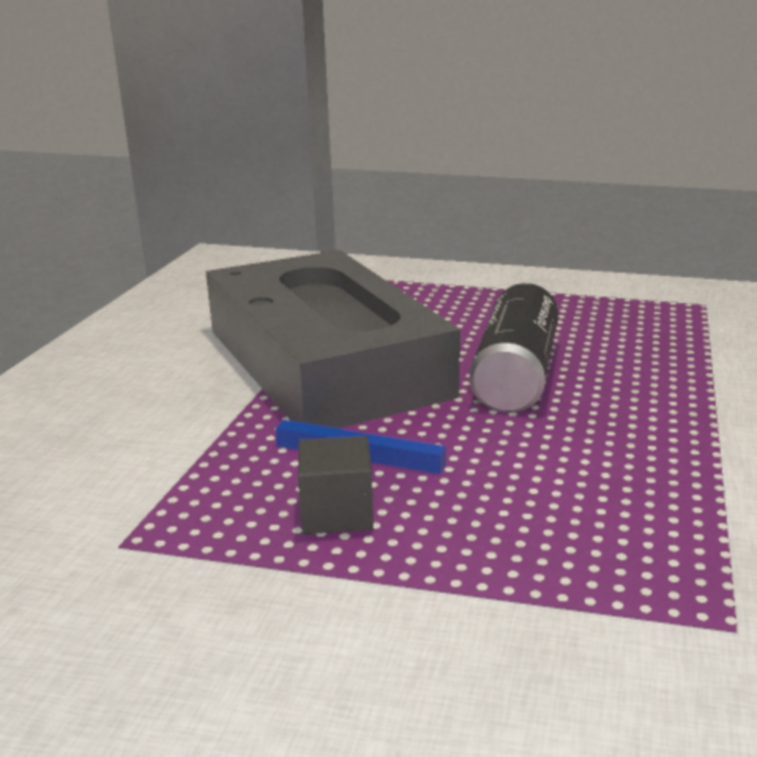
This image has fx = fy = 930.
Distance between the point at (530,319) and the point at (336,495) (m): 0.232
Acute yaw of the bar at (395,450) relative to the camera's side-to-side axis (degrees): 22
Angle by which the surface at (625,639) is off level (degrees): 0
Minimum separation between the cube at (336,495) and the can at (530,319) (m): 0.123
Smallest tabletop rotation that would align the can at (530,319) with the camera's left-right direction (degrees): 76
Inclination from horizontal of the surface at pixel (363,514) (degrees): 90
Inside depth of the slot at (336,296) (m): 0.015
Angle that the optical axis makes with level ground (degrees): 25
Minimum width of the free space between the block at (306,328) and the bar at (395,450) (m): 0.005
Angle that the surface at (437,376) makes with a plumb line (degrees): 0
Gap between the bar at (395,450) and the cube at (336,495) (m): 0.033
